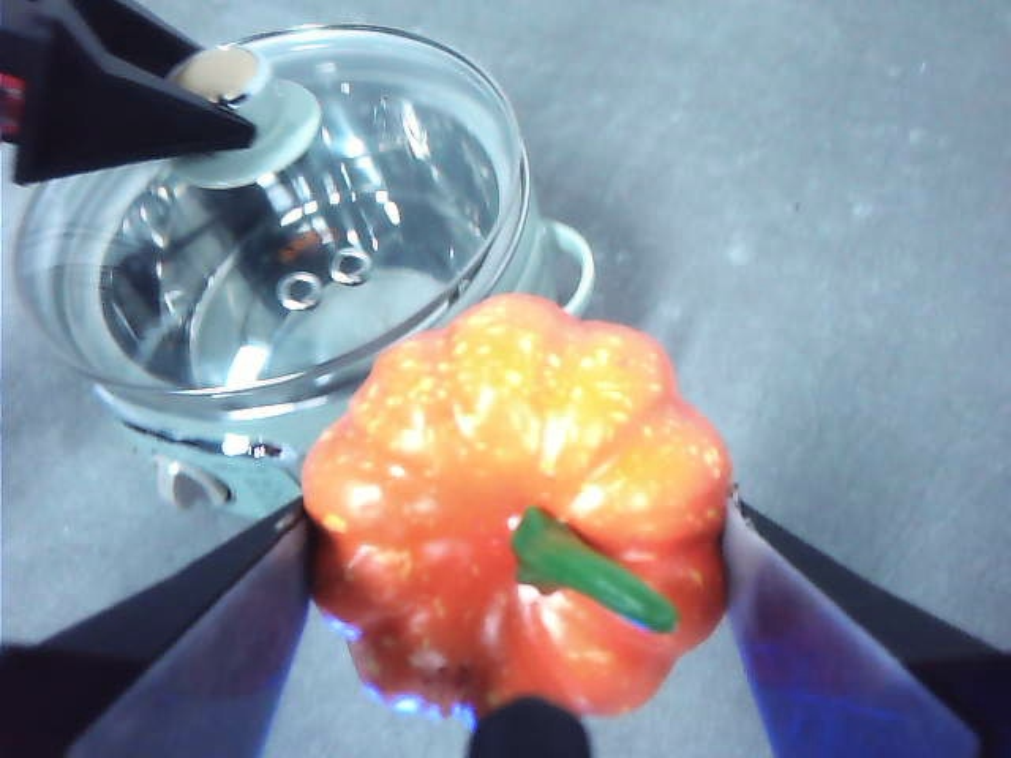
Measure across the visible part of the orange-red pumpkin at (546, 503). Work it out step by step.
Physical span ≈ 6.5 cm
Endpoints: (305, 506), (726, 502)
Span in the image = sqrt((726 - 305)^2 + (506 - 502)^2) = 421 px
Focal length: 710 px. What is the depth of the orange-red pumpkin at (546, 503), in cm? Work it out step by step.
Depth = focal length * physical span / span in the image = 710 * 6.5 / 421 = 11.0 cm
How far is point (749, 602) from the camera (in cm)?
10.4
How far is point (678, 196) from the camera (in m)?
0.510
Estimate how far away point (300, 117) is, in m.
0.317
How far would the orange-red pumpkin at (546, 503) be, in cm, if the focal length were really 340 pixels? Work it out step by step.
Depth = focal length * physical span / span in the image = 340 * 6.5 / 421 = 5.2 cm
